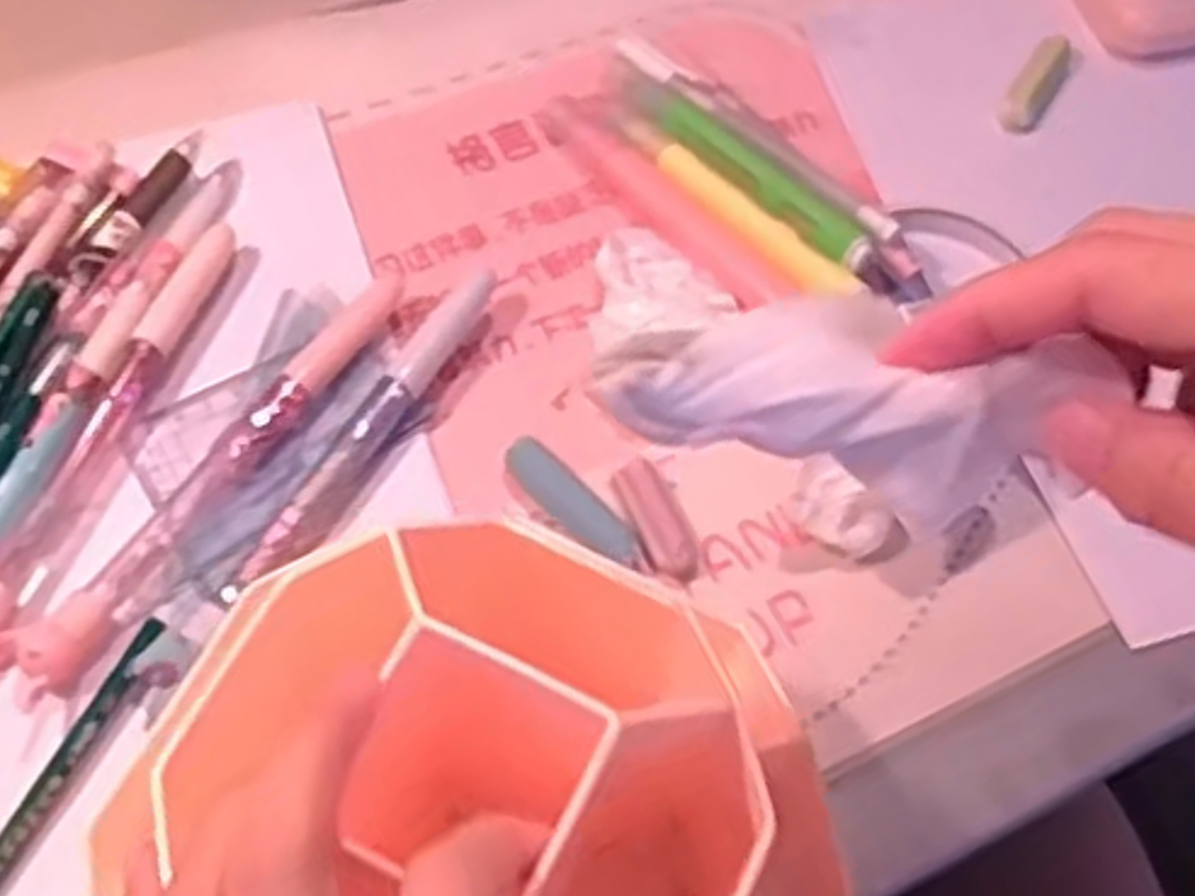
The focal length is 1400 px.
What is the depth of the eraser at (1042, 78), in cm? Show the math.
Endpoints: (1067, 36), (1007, 131)
Physical size ≈ 4.6 cm
Apparent size = sqrt((1067 - 1007)^2 + (131 - 36)^2) = 112 px
Depth = focal length * physical size / apparent size = 1400 * 4.6 / 112 = 57.5 cm
